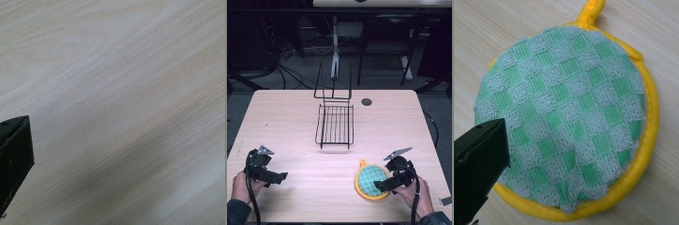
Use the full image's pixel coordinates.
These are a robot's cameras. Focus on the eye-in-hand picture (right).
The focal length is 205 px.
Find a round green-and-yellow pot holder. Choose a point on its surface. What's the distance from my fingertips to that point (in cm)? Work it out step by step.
Where the fingertips would meet: pixel (604, 124), depth ≈ 11.2 cm
Round green-and-yellow pot holder: pixel (568, 122), depth ≈ 11.0 cm
Forward = object depth - fingertip depth = 11.0 - 11.2 = -0.2 cm
Right of the fingertips ≈ -2.0 cm
Down from the fingertips ≈ -0.1 cm
Distance = √(forward² + right² + down²) = √((-0.2)² + (-2.0)² + (-0.1)²) = 2.0 cm
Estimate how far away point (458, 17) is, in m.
0.171
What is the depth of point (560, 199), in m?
0.105
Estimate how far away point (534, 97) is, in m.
0.116
